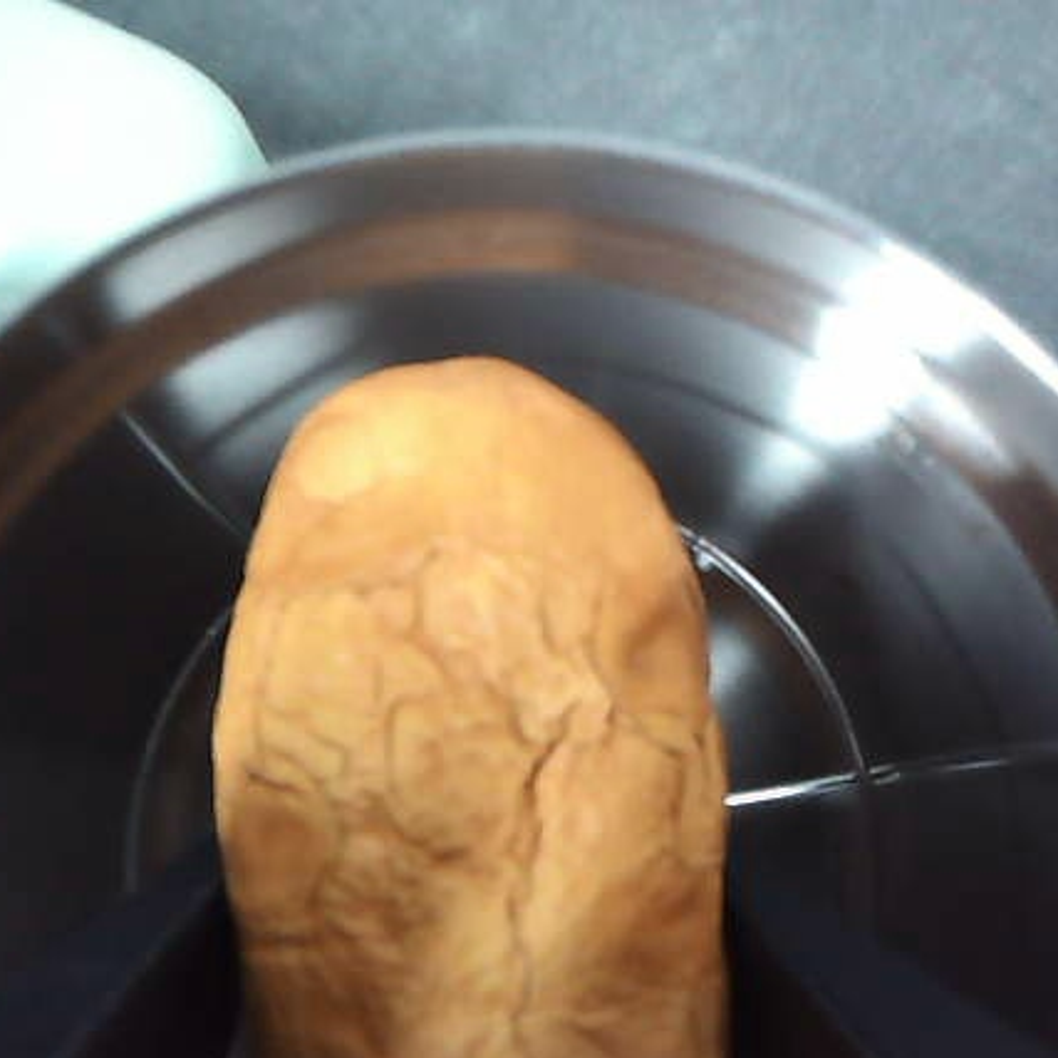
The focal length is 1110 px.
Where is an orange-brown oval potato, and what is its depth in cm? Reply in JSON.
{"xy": [469, 732], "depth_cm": 8.9}
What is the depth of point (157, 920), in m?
0.098
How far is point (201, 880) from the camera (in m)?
0.105
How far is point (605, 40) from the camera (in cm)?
29.6
